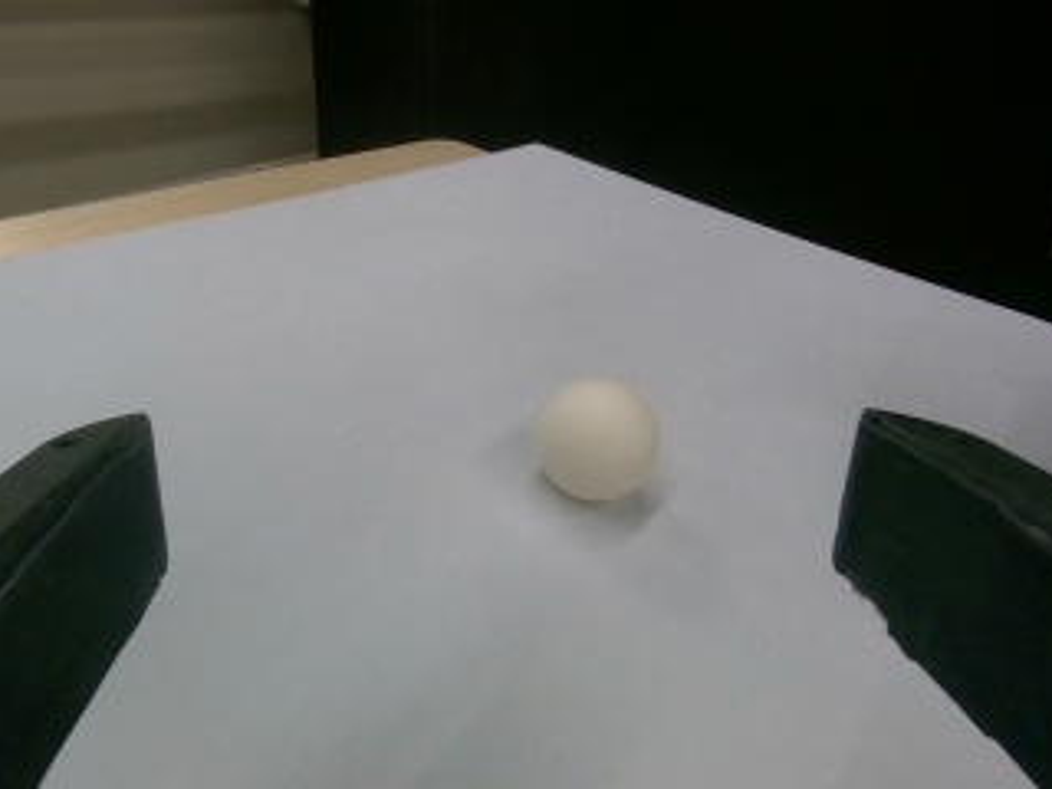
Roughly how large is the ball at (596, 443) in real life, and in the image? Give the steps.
Physical span ≈ 4.0 cm
Opposite edges: (596, 379), (596, 504)
Span in pixels = 504 - 379 = 125 px
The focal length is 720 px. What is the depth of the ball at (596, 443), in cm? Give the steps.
Depth = focal length * physical span / span in pixels = 720 * 4.0 / 125 = 23.0 cm
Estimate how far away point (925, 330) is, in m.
0.370
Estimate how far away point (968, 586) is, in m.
0.067
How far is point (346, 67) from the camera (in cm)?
127.2
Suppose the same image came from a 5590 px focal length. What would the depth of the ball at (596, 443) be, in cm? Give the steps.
Depth = focal length * physical span / span in pixels = 5590 * 4.0 / 125 = 178.9 cm
